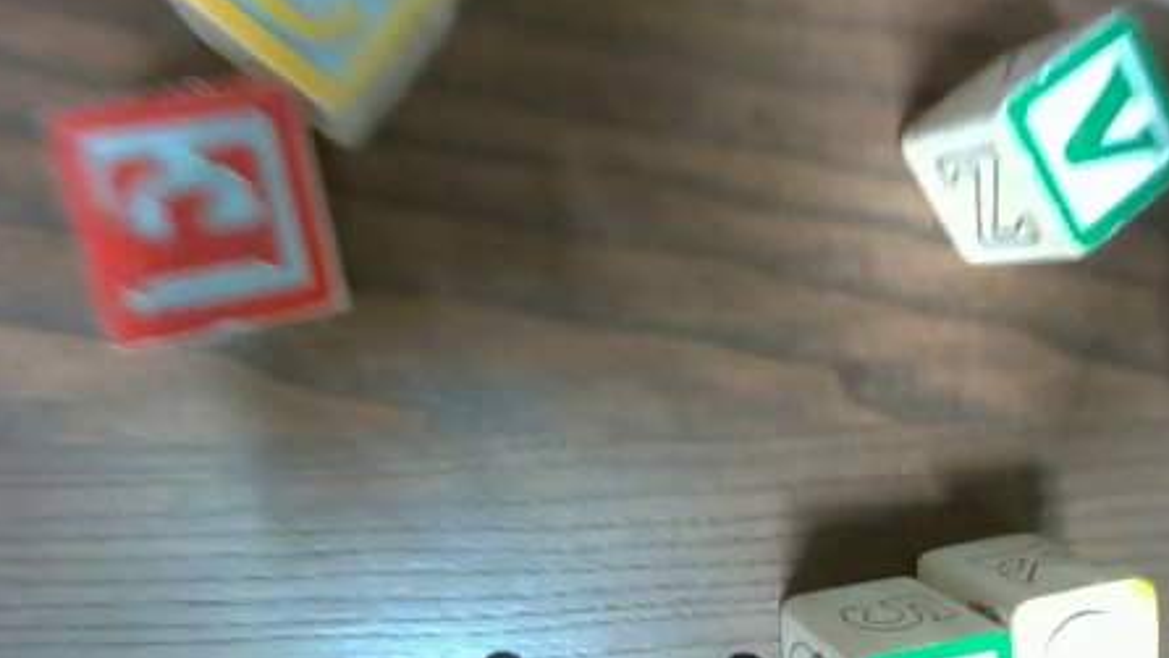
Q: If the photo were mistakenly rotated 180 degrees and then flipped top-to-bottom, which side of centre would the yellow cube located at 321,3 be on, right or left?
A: right
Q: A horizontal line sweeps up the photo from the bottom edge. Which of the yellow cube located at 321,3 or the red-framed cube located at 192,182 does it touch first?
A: the red-framed cube
